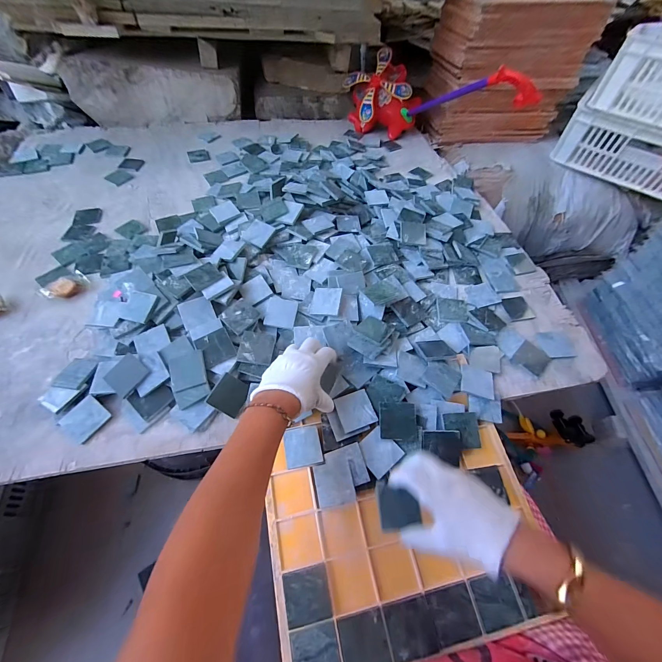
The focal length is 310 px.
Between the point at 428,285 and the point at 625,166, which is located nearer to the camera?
the point at 428,285

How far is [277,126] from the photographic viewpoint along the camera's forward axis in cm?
93.6

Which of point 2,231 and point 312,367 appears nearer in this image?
point 312,367

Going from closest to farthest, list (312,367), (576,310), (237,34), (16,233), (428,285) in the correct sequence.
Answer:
1. (312,367)
2. (428,285)
3. (16,233)
4. (237,34)
5. (576,310)

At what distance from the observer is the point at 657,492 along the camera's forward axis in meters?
0.813

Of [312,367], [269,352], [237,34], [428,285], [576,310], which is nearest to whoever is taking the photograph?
[312,367]

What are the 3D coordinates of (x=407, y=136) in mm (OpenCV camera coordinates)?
(239, -604, 959)

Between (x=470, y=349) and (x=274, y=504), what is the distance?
370 millimetres

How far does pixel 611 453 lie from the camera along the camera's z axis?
0.914 m

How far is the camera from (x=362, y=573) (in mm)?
364

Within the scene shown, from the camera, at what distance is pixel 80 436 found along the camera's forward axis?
1.405 feet

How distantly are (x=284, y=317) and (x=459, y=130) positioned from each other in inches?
34.05

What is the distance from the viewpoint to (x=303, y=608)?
34.5 centimetres

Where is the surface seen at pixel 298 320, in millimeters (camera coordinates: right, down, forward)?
(-54, -18, 519)

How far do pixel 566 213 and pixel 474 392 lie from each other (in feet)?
2.731

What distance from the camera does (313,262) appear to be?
22.66 inches

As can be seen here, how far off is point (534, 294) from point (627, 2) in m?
1.395

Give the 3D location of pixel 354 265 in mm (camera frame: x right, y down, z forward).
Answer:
(42, -117, 555)

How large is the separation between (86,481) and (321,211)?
94.2 centimetres

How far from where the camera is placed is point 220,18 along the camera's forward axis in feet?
2.531

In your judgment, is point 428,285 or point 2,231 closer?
point 428,285

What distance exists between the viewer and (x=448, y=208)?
69.2 cm

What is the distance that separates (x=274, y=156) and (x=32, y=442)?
787mm
